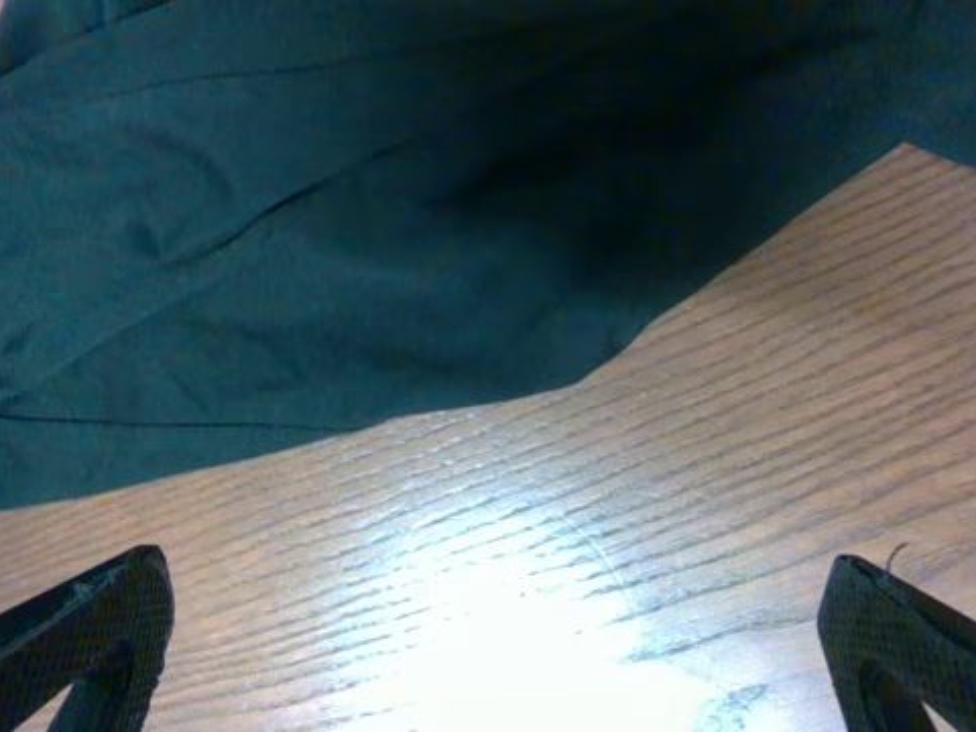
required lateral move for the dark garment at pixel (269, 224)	left
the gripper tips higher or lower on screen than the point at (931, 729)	higher
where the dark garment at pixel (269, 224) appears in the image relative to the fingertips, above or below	above
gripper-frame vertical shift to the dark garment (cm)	up by 2.5
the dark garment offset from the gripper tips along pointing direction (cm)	13.1
